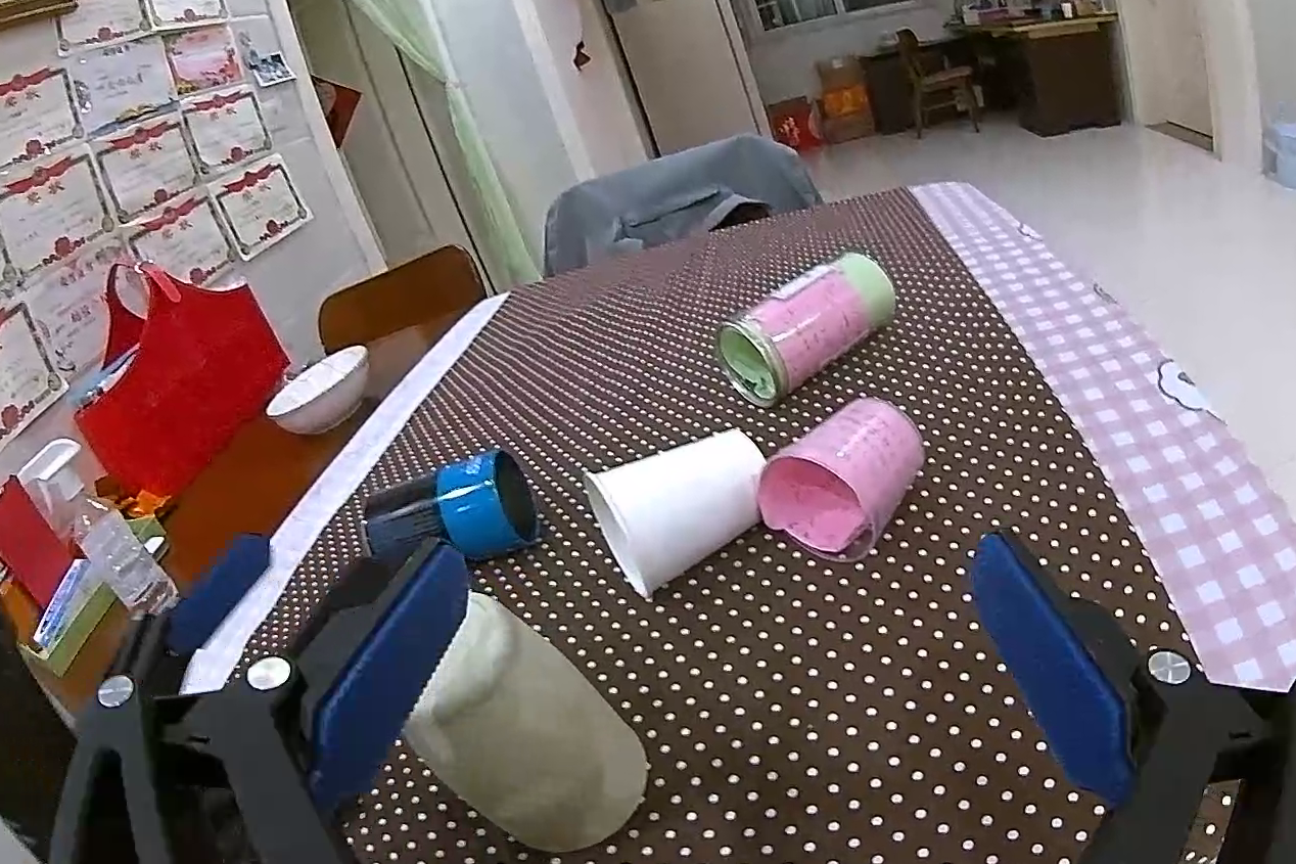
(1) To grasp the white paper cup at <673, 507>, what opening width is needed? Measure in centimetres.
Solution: 5.9 cm.
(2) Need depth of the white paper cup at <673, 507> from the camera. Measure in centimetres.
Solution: 30.8 cm.
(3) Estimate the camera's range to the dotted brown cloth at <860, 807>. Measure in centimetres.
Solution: 18.9 cm.
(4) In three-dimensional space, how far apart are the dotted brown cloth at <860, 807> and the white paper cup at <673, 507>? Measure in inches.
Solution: 6.7 in.
